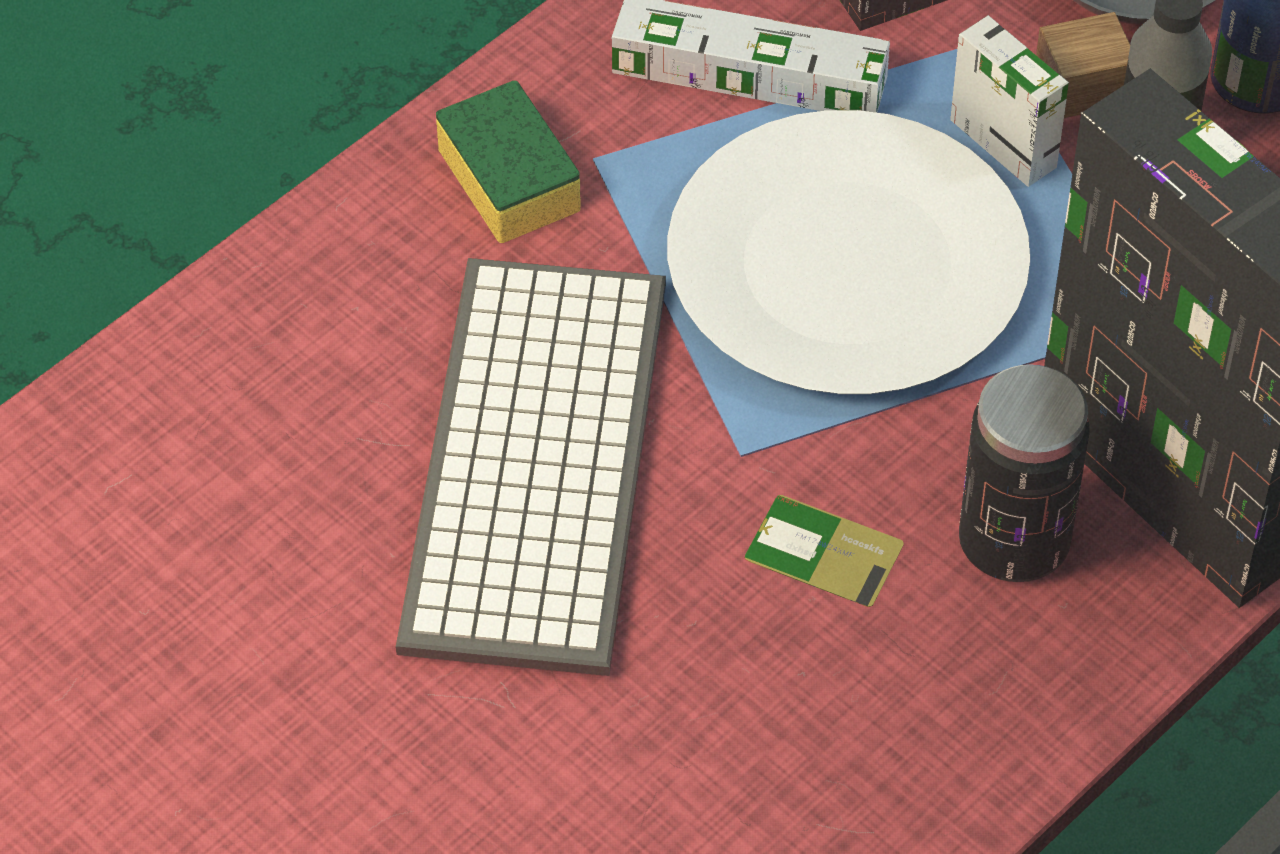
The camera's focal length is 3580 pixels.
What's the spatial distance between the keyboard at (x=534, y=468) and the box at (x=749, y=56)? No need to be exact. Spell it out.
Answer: one foot
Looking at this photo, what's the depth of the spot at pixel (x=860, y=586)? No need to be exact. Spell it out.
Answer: seven feet
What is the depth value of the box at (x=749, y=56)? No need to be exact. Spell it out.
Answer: eight feet
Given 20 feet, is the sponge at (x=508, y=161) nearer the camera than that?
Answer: yep
